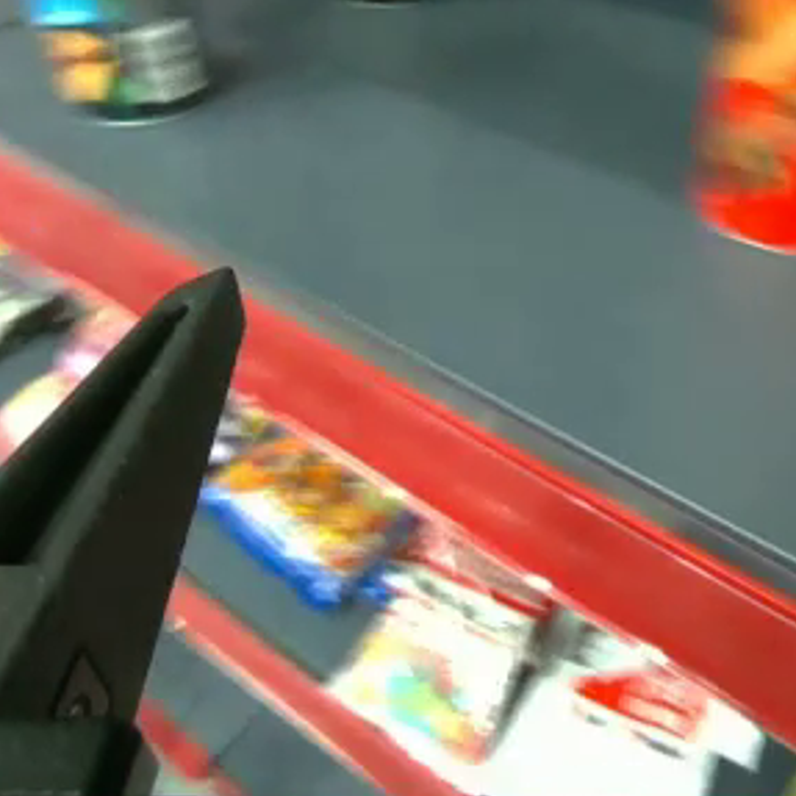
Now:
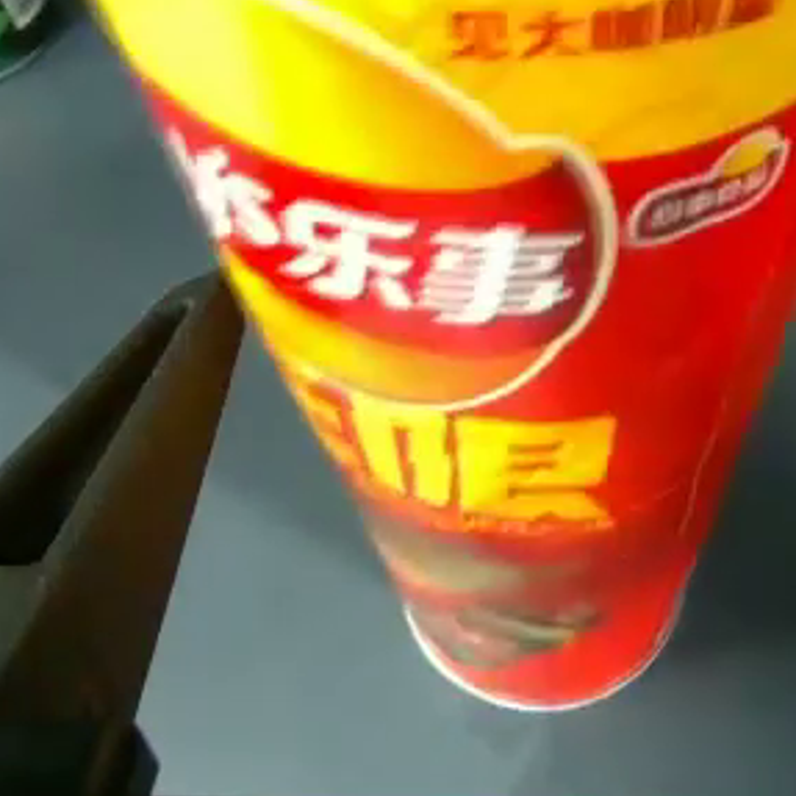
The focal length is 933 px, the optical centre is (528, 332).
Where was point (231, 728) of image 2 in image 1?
[596, 263]
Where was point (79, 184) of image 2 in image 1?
[481, 53]
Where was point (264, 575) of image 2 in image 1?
[611, 209]
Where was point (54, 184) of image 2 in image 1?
[466, 52]
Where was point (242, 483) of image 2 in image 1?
[594, 173]
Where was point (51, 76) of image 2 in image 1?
[458, 10]
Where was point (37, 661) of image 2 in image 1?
on the gripper
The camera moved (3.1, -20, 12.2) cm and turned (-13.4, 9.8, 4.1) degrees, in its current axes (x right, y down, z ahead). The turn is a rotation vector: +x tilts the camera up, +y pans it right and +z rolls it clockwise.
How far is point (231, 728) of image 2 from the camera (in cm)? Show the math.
Match in image 1: (596, 263)
Lens distortion: small
Corrected for the turn = (596, 263) rotated by (13.4, -9.8, -4.1) degrees = (421, 36)
Disparity in y = 36 - 728 = -692 px
Pixels from centre = 36 - 332 = -296 px
Depth = (focal length * move down - pixels from centre * move ahead) / disparity = (933 * (-20) - (-296) * 12.2) / (-692) = (-18660 - (-3611.2)) / (-692) = -15048.8 / (-692) = 21.7 cm
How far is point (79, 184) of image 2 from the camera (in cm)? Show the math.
Match in image 1: (481, 53)
Lens distortion: small
Corrected for the turn = (481, 53) rotated by (13.4, -9.8, -4.1) degrees = (272, -209)
Disparity in y = -209 - 184 = -393 px
Pixels from centre = -209 - 332 = -541 px
Depth = (focal length * move down - pixels from centre * move ahead) / disparity = (933 * (-20) - (-541) * 12.2) / (-393) = (-18660 - (-6600.2)) / (-393) = -12059.8 / (-393) = 30.7 cm
